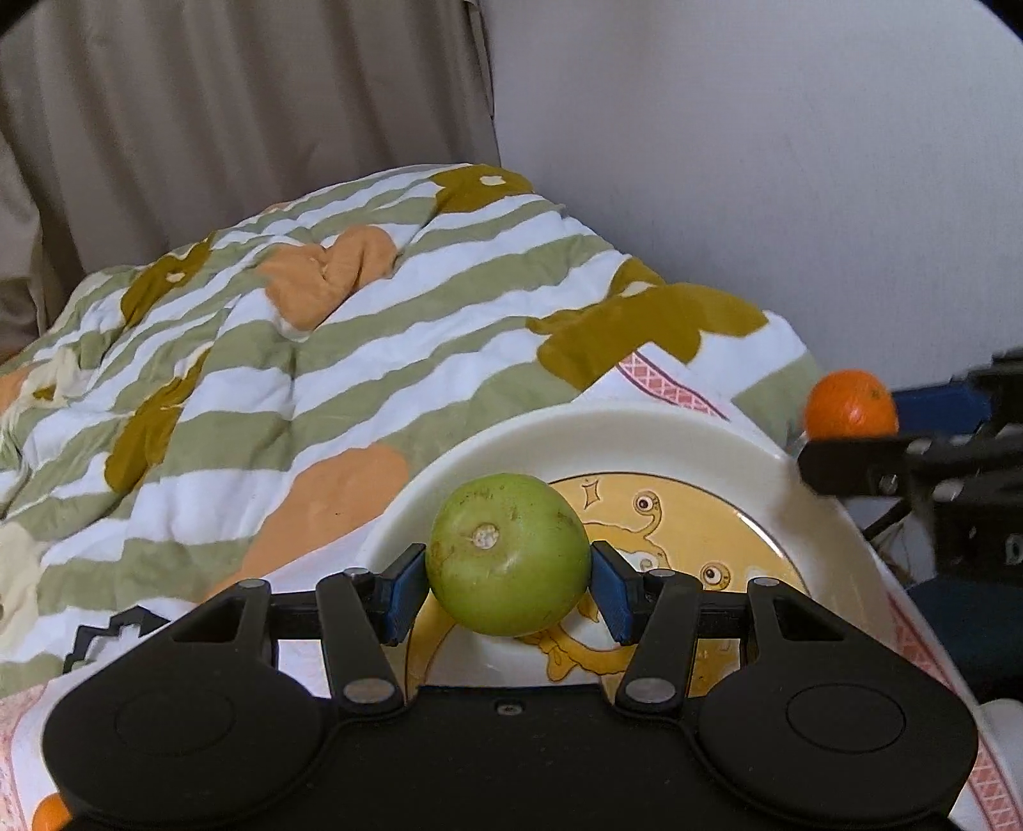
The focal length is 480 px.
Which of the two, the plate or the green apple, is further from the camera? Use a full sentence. Of the plate and the green apple, the one farther from the camera is the plate.
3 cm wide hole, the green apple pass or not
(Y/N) N
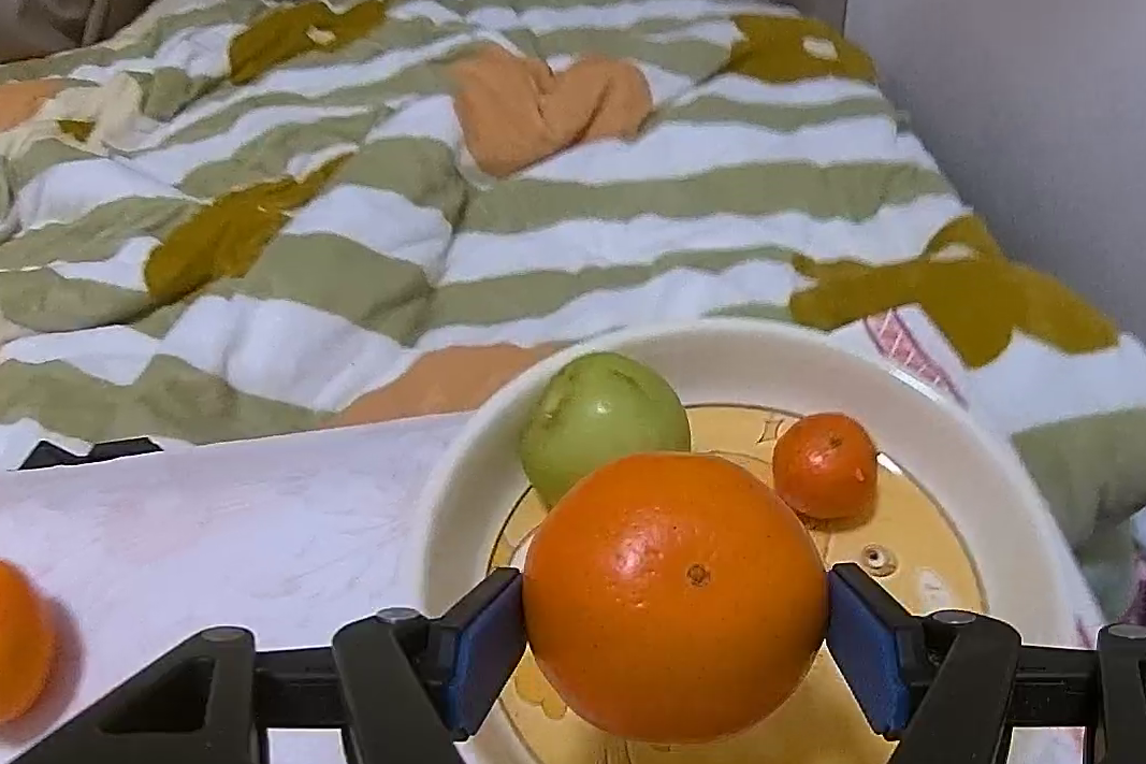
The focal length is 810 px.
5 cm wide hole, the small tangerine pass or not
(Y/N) Y
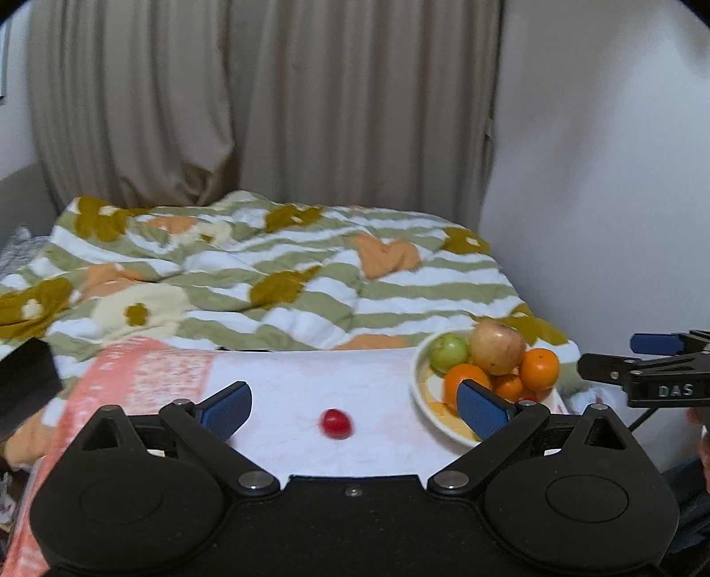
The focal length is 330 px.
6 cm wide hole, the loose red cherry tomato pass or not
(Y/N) Y
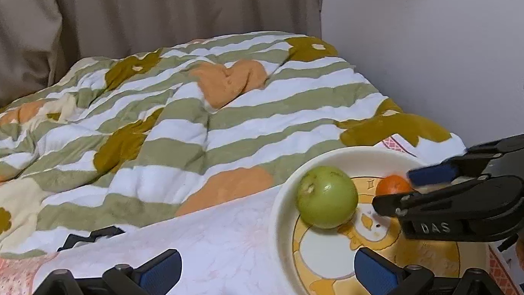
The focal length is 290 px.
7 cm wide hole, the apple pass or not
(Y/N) Y
